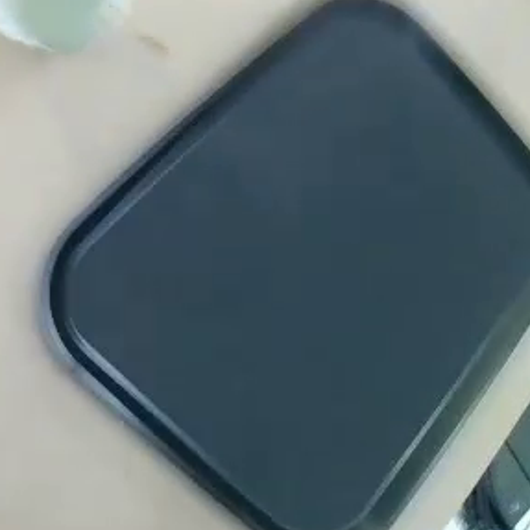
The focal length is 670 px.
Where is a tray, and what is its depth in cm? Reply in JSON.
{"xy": [311, 268], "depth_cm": 41.1}
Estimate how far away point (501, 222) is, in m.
0.470
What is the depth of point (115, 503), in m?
0.359
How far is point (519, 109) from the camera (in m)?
0.491
